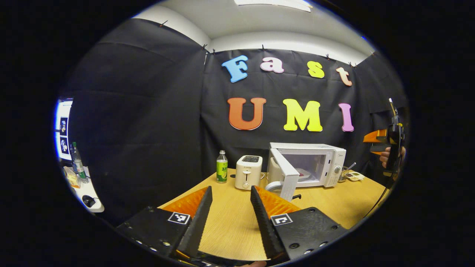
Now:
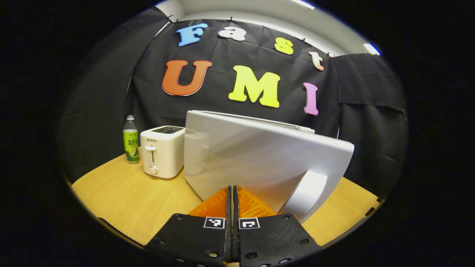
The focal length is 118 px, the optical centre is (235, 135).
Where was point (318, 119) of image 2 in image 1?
[354, 135]
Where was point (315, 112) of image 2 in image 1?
[351, 129]
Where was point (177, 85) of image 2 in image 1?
[242, 121]
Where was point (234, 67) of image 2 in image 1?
[283, 101]
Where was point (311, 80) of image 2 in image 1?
[344, 98]
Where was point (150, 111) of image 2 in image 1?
[223, 143]
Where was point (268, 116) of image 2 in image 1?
[315, 140]
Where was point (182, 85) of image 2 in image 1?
[246, 121]
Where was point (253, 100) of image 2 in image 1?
[302, 128]
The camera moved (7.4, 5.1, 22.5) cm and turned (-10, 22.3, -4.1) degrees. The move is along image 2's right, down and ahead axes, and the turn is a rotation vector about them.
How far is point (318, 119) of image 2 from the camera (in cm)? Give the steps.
Same point in image 1: (354, 135)
Lens distortion: too large to triangulate
Depth by eye ≈ 73.4 cm
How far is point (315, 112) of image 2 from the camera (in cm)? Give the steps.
Same point in image 1: (351, 129)
Lens distortion: too large to triangulate
Depth by eye ≈ 72.8 cm
